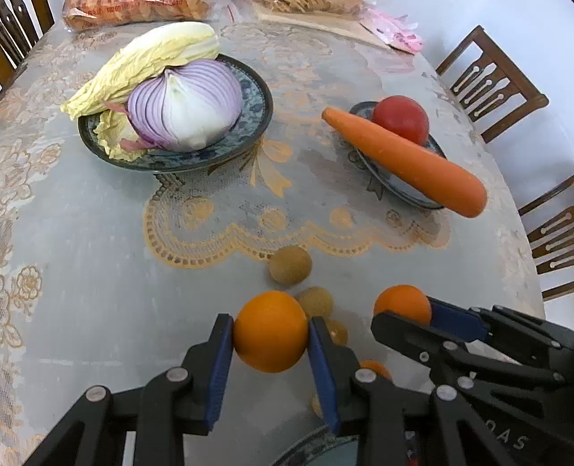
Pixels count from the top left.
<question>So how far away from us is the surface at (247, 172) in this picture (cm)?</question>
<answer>22</answer>
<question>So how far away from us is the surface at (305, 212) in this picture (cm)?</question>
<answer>22</answer>
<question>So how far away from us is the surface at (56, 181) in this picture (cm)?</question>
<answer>16</answer>
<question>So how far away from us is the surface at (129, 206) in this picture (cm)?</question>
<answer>18</answer>
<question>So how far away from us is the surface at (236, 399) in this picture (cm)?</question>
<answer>15</answer>
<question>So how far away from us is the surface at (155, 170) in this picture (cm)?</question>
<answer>17</answer>
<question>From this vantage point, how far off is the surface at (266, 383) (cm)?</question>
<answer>16</answer>
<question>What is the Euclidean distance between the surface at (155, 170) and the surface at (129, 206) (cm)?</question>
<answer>3</answer>
